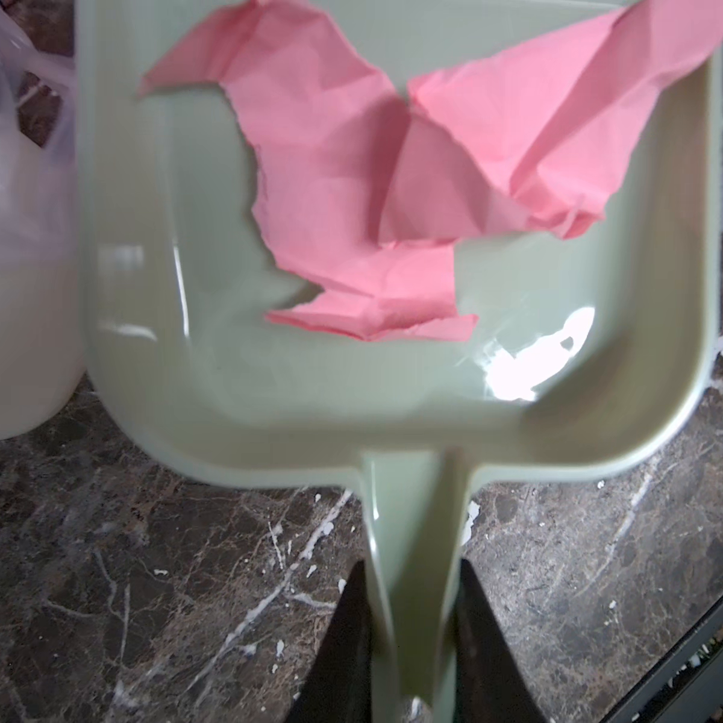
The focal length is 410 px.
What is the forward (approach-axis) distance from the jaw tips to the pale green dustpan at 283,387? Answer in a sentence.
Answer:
The fingertips would draw even with the pale green dustpan at 283,387 after a forward move of 1.7 cm.
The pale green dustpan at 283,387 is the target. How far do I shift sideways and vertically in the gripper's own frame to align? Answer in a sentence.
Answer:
Aligning the claw with the pale green dustpan at 283,387 in the gripper's frame takes 2.8 cm left and 3.9 cm up.
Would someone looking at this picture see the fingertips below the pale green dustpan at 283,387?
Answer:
Yes.
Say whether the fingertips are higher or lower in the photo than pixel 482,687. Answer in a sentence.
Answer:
The fingertips are higher in the photo.
